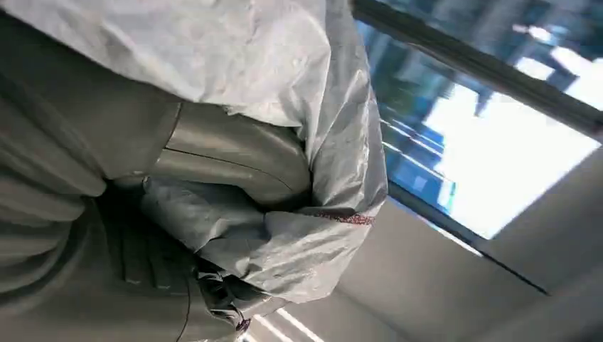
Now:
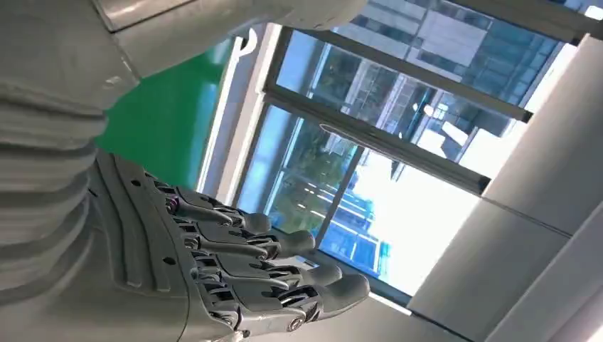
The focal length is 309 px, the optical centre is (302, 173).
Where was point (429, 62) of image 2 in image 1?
out of view
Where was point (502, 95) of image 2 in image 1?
out of view
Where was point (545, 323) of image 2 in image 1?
out of view
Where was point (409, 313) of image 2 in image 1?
[479, 254]
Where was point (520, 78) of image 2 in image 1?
out of view
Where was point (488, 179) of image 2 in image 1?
out of view
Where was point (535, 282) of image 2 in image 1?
out of view
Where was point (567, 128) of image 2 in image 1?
out of view
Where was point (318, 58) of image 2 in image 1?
out of view
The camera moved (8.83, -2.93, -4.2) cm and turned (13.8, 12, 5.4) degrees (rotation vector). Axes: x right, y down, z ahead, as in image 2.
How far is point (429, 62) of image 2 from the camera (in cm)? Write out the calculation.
In image 1: out of view, so can't triangulate
Depth by eye ≈ 243.0 cm
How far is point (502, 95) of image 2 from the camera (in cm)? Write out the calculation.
In image 1: out of view, so can't triangulate
Depth by eye ≈ 230.7 cm
